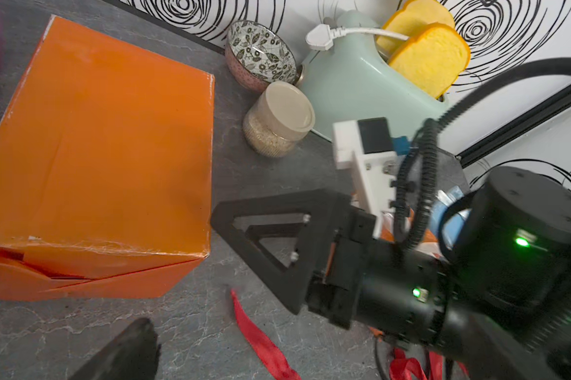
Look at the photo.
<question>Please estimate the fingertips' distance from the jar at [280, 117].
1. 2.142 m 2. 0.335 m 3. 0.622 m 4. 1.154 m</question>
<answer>2. 0.335 m</answer>
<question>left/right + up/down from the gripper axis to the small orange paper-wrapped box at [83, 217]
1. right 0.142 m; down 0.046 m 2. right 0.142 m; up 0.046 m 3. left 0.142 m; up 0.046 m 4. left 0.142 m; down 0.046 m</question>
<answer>4. left 0.142 m; down 0.046 m</answer>
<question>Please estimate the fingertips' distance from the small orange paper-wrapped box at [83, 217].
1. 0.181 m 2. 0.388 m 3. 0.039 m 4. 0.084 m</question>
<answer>1. 0.181 m</answer>
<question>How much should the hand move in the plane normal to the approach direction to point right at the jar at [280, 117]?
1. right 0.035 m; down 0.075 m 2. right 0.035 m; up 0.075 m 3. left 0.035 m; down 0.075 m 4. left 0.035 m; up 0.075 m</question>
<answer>3. left 0.035 m; down 0.075 m</answer>
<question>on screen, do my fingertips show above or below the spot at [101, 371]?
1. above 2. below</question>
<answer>1. above</answer>
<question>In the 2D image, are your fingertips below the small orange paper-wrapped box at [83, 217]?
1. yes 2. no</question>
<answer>1. yes</answer>
